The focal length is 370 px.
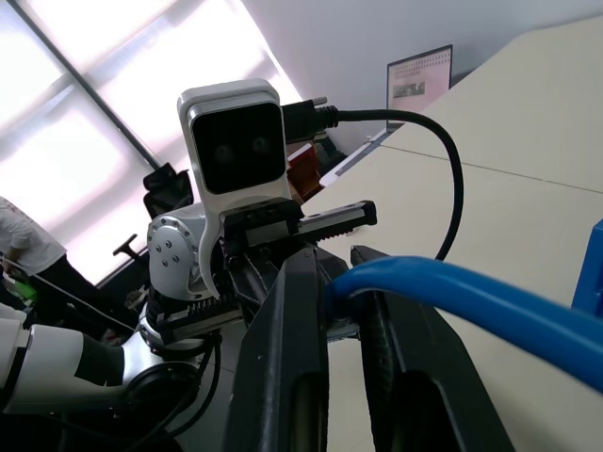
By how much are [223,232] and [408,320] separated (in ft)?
0.40

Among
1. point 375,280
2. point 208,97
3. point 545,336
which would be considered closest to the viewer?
point 545,336

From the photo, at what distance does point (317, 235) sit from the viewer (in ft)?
0.59

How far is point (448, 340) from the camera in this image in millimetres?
65

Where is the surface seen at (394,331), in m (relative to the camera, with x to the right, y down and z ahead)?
(0.017, 0.018, 0.065)

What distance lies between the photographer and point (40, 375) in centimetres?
27.5

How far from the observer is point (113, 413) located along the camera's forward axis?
0.32m

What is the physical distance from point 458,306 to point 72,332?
13.71 inches

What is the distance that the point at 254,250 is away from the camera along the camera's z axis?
170 mm

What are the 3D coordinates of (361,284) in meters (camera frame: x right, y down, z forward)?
(0.012, 0.011, 0.069)

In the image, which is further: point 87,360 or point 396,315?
point 87,360

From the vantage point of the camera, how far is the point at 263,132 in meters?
0.17

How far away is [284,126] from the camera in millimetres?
173

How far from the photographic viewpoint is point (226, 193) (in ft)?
0.57

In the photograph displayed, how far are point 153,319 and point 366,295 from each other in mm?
270

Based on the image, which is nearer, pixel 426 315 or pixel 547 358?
pixel 547 358

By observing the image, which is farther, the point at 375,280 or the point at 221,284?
the point at 221,284

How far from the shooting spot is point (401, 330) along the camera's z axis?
0.07 m

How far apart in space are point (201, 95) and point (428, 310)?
0.13 meters

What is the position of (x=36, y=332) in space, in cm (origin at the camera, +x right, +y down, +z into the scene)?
(-20.4, 8.2, 28.9)

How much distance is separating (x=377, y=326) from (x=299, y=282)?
17mm

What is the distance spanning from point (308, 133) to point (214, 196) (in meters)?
0.05

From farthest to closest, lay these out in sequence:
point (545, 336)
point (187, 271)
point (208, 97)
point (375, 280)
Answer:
point (187, 271)
point (208, 97)
point (375, 280)
point (545, 336)
